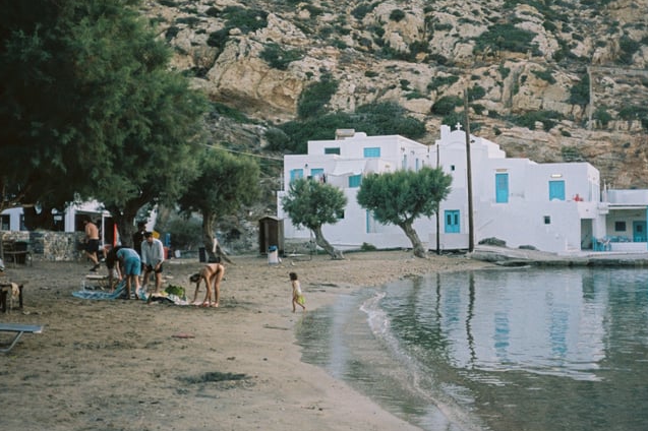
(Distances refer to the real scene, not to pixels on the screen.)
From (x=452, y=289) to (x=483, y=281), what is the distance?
4.44 metres

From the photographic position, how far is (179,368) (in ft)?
33.1

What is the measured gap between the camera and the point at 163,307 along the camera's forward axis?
1689 cm

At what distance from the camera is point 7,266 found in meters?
28.8

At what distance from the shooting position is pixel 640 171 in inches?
2444

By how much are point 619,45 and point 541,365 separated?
71.6 meters

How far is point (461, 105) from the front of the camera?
228ft

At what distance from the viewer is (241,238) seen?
49835 mm

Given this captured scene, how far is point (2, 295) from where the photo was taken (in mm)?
14274

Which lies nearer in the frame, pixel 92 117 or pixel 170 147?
pixel 92 117

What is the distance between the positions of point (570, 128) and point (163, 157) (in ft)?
184

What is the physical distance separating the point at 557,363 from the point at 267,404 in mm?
6200

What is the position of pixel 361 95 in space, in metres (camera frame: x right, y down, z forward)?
(3.36, -10.77, 70.36)

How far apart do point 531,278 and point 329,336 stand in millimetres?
21075

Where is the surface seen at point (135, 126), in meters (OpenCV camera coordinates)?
(-3.40, -1.61, 14.35)

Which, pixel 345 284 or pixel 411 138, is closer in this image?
pixel 345 284

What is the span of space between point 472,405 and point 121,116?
781 centimetres

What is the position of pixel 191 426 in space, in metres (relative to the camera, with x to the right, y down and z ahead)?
(-1.18, 1.88, 7.20)

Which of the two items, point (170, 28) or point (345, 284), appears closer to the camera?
point (345, 284)

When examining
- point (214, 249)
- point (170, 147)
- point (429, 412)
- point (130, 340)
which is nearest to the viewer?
point (429, 412)

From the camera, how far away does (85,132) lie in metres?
12.8

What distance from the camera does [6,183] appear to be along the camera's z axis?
15.9m

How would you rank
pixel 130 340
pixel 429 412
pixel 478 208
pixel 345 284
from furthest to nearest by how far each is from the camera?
pixel 478 208
pixel 345 284
pixel 130 340
pixel 429 412
